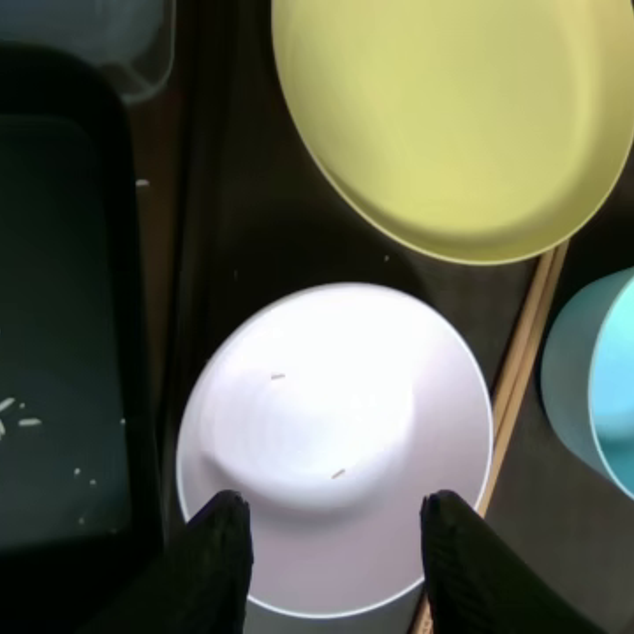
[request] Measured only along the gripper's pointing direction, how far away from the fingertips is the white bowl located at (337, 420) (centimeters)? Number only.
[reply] 13.3
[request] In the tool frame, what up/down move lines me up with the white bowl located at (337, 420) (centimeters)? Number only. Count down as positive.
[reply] 7.6
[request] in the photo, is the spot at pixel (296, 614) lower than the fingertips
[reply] yes
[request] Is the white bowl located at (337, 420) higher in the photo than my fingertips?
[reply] yes
